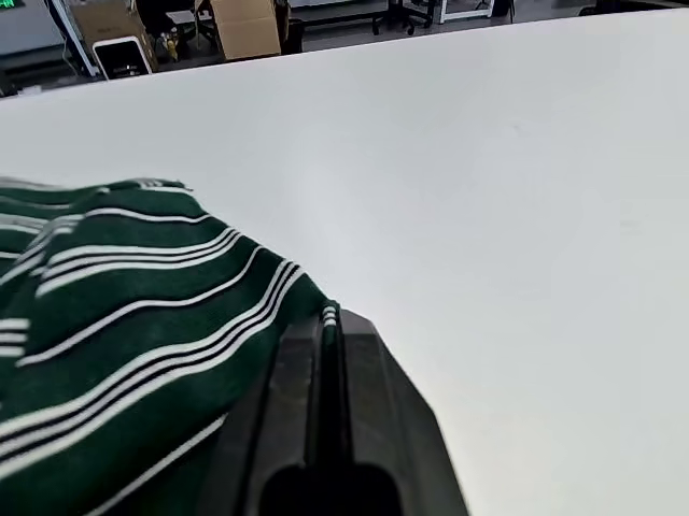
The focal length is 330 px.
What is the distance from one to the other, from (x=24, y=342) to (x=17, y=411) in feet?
0.072

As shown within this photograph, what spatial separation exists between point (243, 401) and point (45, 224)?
0.508ft

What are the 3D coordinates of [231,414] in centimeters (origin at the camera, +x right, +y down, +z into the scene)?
(-2.0, 2.4, 6.0)

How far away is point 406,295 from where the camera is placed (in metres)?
0.120

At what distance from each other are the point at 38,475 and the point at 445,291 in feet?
0.454

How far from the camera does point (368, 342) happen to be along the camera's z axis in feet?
0.243

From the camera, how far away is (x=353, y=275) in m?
0.125

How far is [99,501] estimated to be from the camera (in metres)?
0.090

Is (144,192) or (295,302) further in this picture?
(144,192)

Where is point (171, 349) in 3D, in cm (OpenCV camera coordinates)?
(-5.2, 2.0, 10.0)

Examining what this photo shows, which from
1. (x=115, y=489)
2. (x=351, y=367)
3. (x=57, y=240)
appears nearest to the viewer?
(x=351, y=367)

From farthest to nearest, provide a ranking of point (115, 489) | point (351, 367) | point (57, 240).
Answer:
1. point (57, 240)
2. point (115, 489)
3. point (351, 367)

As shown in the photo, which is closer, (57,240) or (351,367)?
(351,367)

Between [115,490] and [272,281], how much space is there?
0.075m

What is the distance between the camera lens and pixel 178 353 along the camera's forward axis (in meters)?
0.100

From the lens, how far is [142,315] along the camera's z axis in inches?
4.15

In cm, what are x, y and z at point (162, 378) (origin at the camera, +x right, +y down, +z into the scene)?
(-5.2, 2.8, 9.5)

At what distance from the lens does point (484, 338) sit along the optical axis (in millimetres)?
109

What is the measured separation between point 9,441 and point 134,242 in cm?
7.4

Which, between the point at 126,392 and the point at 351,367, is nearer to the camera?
the point at 351,367

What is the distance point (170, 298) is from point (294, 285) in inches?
1.65

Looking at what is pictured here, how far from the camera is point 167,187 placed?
165 mm

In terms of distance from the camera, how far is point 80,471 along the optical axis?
0.091m
